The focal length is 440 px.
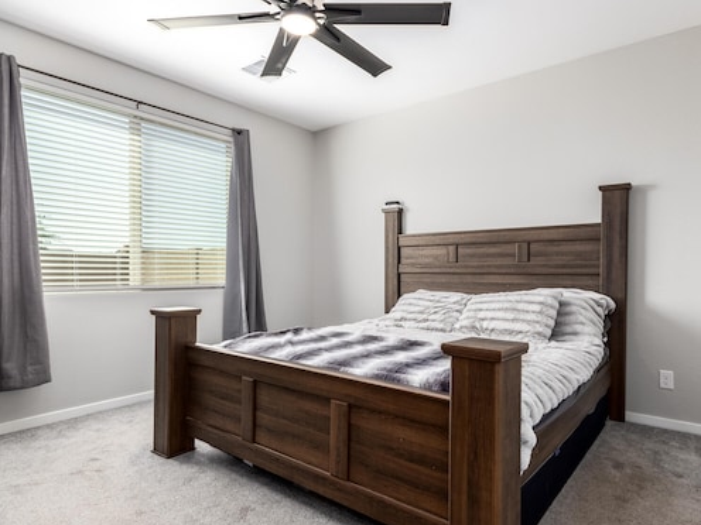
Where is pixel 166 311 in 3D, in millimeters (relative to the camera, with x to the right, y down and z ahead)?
(-986, 264, 2464)

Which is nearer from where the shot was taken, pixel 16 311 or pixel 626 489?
pixel 626 489

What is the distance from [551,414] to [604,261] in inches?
62.6

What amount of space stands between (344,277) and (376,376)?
2.86 metres

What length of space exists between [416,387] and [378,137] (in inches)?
127

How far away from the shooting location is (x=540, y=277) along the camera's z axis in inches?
124

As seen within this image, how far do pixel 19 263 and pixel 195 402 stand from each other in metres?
1.46

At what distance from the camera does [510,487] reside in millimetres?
1319

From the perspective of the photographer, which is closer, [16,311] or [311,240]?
[16,311]

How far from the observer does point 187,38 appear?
3.03m

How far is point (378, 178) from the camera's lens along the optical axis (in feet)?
14.3

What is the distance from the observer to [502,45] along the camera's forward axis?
116 inches

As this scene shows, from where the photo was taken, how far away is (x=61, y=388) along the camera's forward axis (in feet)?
10.3

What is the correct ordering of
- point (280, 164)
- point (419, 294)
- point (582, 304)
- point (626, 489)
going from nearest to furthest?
1. point (626, 489)
2. point (582, 304)
3. point (419, 294)
4. point (280, 164)

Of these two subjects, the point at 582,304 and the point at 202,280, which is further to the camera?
the point at 202,280

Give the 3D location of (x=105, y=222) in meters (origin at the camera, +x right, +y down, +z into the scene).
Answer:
(-1.77, -0.29, 3.37)

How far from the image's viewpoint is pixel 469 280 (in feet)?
11.6

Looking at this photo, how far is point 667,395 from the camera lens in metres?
2.68

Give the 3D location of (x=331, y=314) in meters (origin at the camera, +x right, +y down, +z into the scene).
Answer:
(-0.19, 0.55, 4.70)

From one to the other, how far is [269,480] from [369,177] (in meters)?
3.02

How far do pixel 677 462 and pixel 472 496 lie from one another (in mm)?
1674

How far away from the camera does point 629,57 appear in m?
2.86

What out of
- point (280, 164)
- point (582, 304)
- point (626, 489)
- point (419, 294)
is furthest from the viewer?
point (280, 164)
